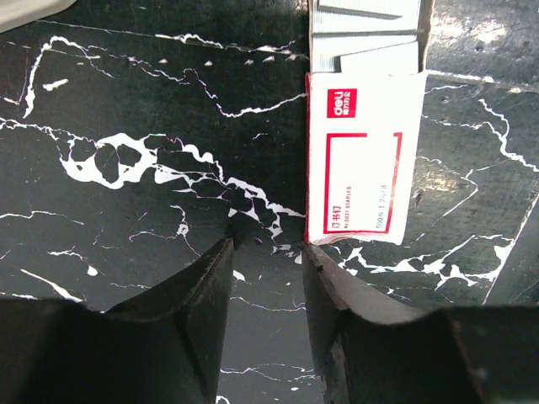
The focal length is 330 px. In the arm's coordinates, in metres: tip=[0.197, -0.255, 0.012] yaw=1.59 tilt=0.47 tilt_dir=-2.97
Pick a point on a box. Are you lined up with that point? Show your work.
Box: at (365, 80)
Going straight down, the gripper lands at: (267, 243)
Gap right in the picture ≈ 0.034 m
Gap up in the picture ≈ 0.071 m
Picture right, in the arm's axes = (cos(yaw), sin(yaw)) = (cos(1.59), sin(1.59)) = (-0.019, 1.000)
Picture up, in the arm's axes = (-sin(yaw), cos(yaw)) = (-1.000, -0.019)
Move = gap right × picture right + gap up × picture up = 0.034 × (-0.019, 1.000) + 0.071 × (-1.000, -0.019) = (-0.072, 0.033) m
New position = tip + move = (0.197, -0.255) + (-0.072, 0.033) = (0.125, -0.222) m
Length of the move = √((-0.072)² + 0.033²) = 0.079 m
Lined up (within 0.02 m)? 0.079 ≥ 0.02, so no
